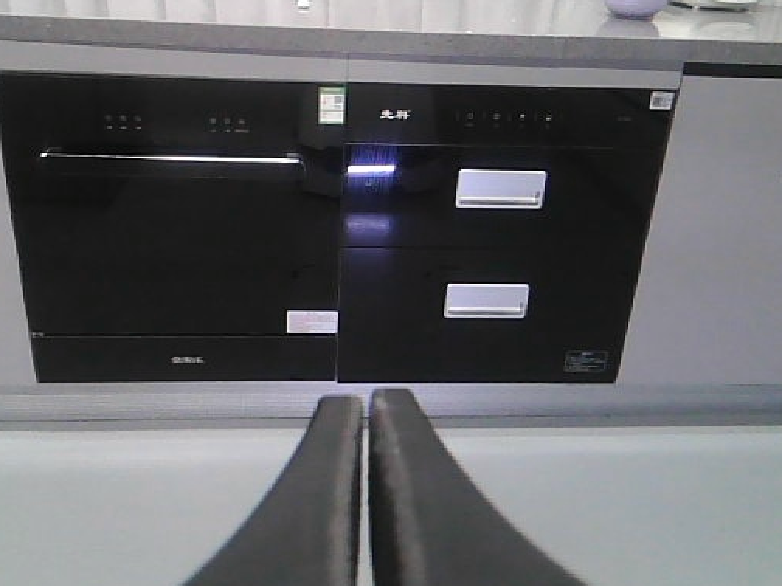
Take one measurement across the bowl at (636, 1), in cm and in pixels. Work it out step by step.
True span ≈ 11.7 cm
Endpoints: (604, 1), (667, 1)
Apparent span = 667 - 604 = 63 px
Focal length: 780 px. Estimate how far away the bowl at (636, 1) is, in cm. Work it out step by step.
Depth = focal length * true span / apparent span = 780 * 11.7 / 63 = 144.9 cm
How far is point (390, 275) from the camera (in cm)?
149.9
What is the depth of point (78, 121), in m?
1.324
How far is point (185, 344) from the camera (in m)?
1.529
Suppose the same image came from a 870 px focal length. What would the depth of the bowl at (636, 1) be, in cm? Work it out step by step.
Depth = focal length * true span / apparent span = 870 * 11.7 / 63 = 161.6 cm
